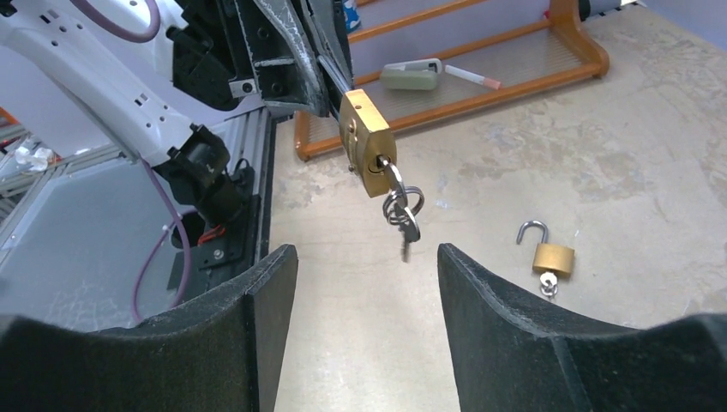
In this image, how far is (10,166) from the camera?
1.061 m

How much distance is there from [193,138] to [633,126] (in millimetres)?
577

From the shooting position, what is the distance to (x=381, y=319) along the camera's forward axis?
0.412 metres

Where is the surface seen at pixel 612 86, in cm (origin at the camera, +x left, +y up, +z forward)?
(-35.8, 18.6, 54.5)

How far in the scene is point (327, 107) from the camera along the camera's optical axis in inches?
6.52

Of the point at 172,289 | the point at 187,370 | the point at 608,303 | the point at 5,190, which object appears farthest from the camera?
the point at 5,190

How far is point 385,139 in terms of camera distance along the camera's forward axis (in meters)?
0.124

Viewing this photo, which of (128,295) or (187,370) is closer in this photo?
(187,370)

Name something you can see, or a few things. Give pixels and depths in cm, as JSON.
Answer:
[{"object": "key", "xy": [393, 175], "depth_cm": 12.8}]

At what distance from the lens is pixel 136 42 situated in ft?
0.986

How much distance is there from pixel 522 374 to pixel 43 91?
1136 millimetres

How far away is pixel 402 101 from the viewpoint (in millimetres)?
653

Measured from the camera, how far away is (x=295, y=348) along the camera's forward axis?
0.419 meters

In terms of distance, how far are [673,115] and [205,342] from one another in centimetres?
61.1

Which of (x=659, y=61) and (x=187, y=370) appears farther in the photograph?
(x=659, y=61)

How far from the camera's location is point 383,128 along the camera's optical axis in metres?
0.122

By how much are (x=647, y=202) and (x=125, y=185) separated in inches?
34.08

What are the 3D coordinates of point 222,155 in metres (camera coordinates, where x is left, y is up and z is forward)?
(0.203, 0.077, 0.510)
